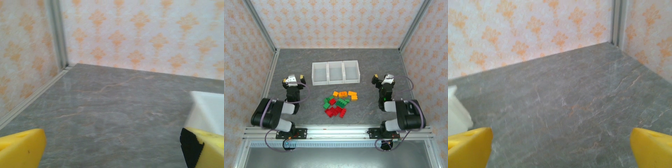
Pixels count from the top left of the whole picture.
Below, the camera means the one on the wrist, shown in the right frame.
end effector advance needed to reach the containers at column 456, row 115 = 11.7 centimeters
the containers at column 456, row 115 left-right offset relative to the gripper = left 18.0 centimeters
